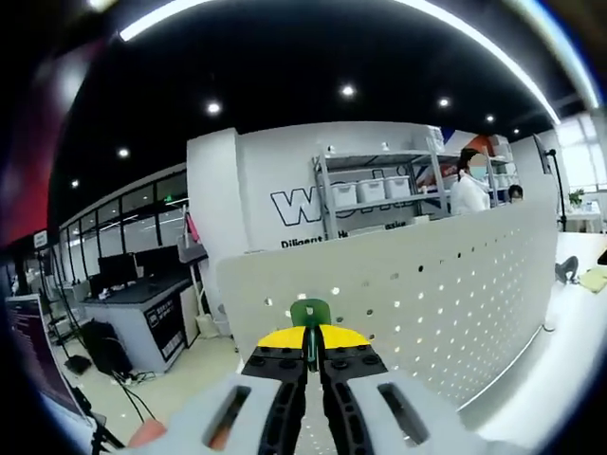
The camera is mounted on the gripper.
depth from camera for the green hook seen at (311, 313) Depth: 11.5 centimetres.
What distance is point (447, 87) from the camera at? It's 187.9 centimetres away.
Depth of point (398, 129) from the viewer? 270.0 centimetres.
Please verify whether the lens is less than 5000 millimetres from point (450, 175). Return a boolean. True
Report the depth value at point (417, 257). 15.1 centimetres from the camera.
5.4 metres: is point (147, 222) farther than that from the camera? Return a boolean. False
